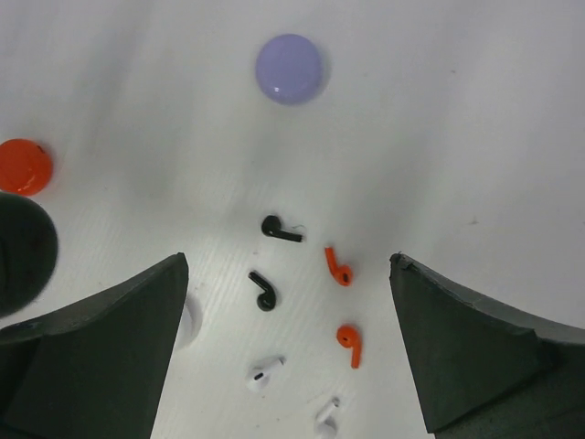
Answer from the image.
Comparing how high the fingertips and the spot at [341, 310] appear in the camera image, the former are higher.
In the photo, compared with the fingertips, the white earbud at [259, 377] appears lower.
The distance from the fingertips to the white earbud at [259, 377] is 16cm.
